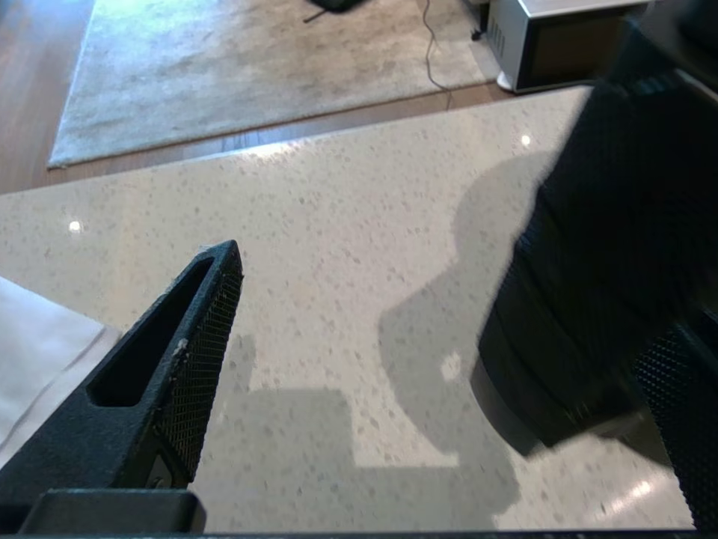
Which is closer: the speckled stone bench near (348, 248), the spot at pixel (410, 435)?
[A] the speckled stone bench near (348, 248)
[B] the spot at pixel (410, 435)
B
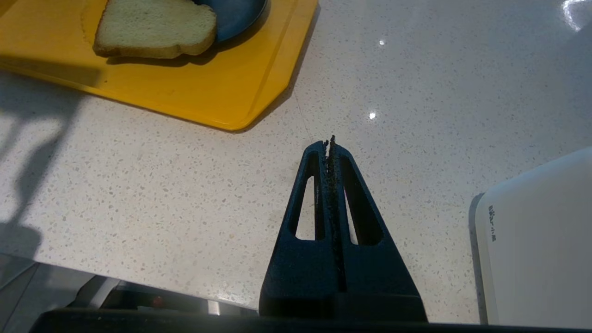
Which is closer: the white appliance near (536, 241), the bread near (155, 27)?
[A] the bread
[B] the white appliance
B
